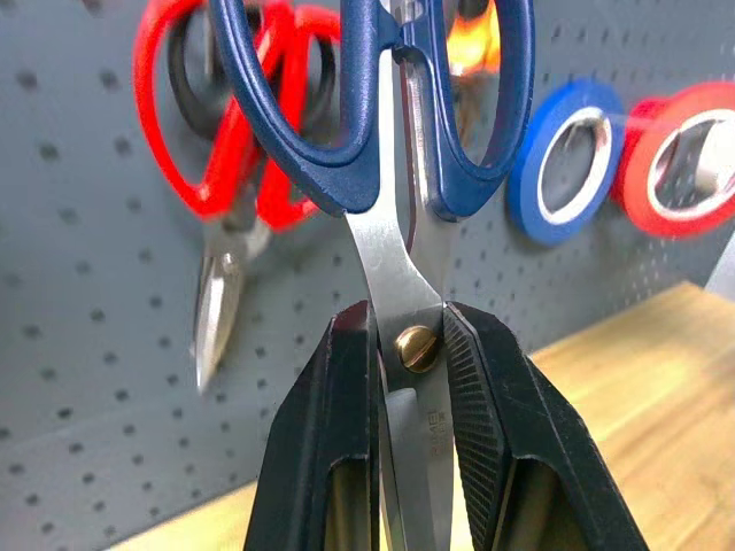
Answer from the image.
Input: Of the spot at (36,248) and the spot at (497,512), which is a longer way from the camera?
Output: the spot at (36,248)
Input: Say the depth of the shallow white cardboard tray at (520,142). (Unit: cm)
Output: I can't spot any shallow white cardboard tray.
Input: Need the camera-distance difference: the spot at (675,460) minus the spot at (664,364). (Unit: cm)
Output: -8.9 cm
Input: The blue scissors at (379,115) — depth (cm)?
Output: 9.5 cm
